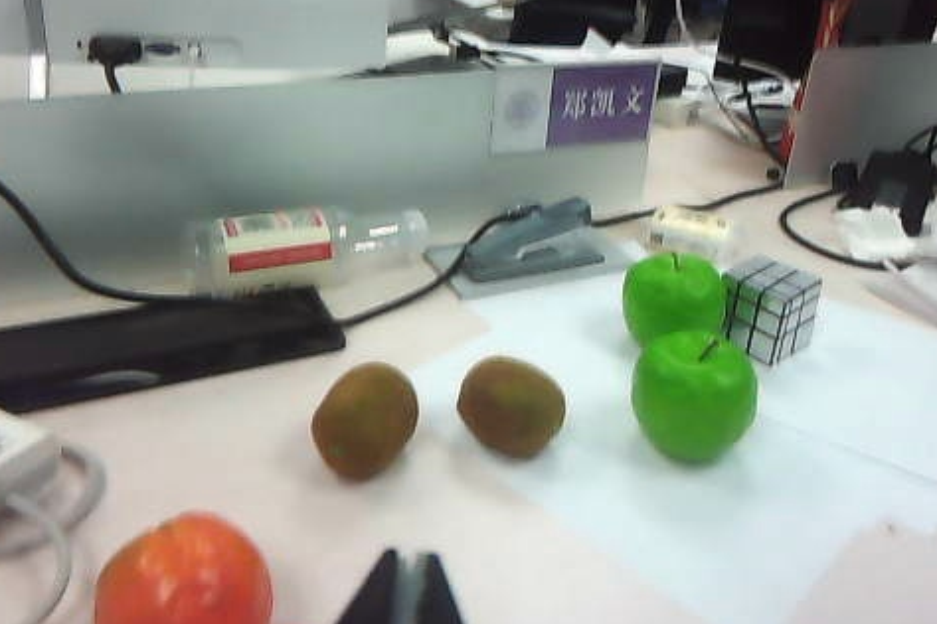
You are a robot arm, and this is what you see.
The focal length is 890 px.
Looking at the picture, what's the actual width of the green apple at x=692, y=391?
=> A gripper closing on the green apple at x=692, y=391 needs an opening of about 8 cm.
